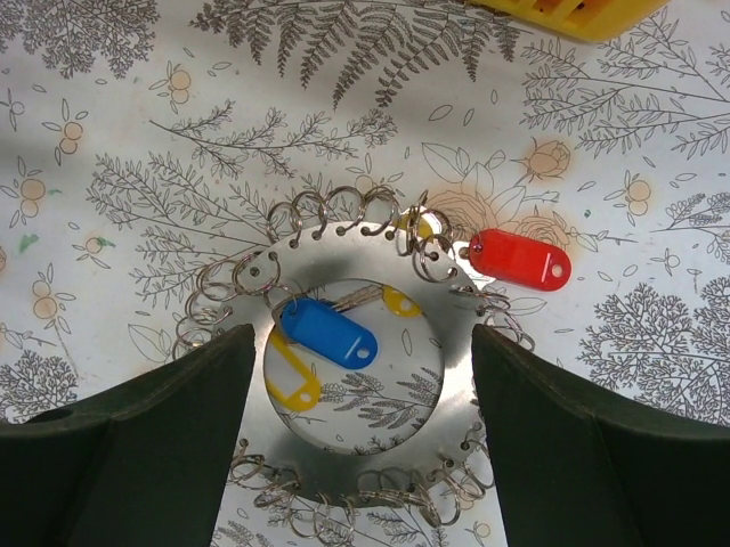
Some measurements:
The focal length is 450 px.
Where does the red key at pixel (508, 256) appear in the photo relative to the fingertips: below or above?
Above.
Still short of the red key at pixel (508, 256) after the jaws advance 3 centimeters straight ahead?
Yes.
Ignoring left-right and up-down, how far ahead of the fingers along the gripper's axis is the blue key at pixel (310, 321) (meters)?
0.037 meters.
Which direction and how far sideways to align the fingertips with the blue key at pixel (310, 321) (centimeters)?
Left: 2.4 centimeters.
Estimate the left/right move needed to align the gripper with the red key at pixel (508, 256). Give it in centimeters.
Right: 6.5 centimeters.
